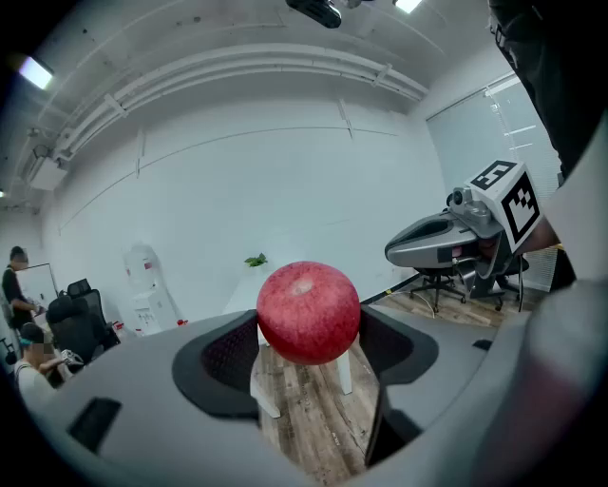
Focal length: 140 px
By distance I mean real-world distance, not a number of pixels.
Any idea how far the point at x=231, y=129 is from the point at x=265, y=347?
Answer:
About 7.3 feet.
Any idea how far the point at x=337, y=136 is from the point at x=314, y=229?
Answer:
About 3.5 feet.
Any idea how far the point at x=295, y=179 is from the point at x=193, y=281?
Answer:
About 4.7 feet.
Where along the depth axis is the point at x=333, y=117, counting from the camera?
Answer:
About 4.3 feet.
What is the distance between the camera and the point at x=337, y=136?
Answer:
About 4.4 feet.
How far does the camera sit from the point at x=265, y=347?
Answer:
About 4.1 feet.
